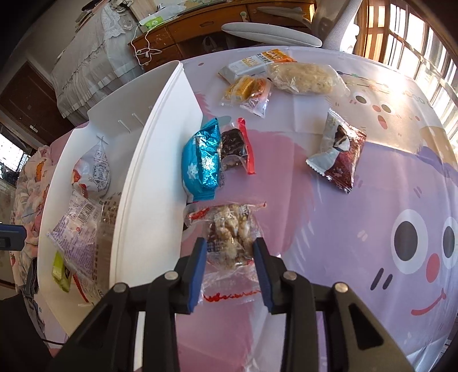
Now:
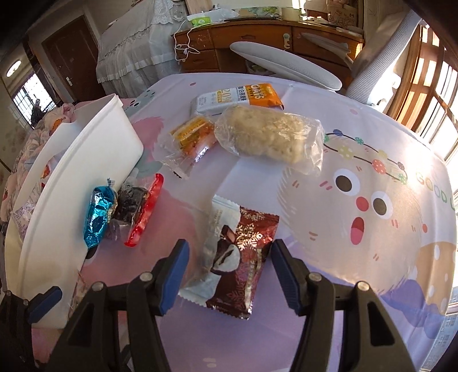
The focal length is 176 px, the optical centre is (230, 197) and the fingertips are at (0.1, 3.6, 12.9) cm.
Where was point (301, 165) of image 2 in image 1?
[337, 91]
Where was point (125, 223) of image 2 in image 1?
[239, 156]
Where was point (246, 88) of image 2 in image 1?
[264, 54]
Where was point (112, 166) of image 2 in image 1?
[188, 123]
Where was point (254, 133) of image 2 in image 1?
[303, 76]
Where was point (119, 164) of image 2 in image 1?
[192, 122]
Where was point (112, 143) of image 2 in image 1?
[186, 101]
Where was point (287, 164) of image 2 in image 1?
[325, 93]
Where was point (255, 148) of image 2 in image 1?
[305, 86]
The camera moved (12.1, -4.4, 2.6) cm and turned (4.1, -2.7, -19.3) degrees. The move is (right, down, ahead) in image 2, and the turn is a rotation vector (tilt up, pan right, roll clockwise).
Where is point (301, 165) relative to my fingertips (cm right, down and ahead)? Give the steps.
In image 1: (337, 91)
Lens distortion: too large to triangulate
Depth by eye: about 13.8 cm
Right of the camera: about 6.0 cm
Down from the camera: about -2.7 cm
From the fingertips = (right, down, depth) - fingertips = (6.0, -2.7, 13.8) - (0.1, 3.6, 12.9) = (5.9, -6.3, 0.9) cm
Between the fingers? no
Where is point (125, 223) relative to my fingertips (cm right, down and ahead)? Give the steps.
In image 1: (239, 156)
Lens distortion: too large to triangulate
Depth by eye: about 13.9 cm
Right of the camera: about -9.6 cm
Down from the camera: about 2.4 cm
From the fingertips = (right, down, depth) - fingertips = (-9.6, 2.4, 13.9) - (0.1, 3.6, 12.9) = (-9.7, -1.2, 1.0) cm
Between the fingers? no
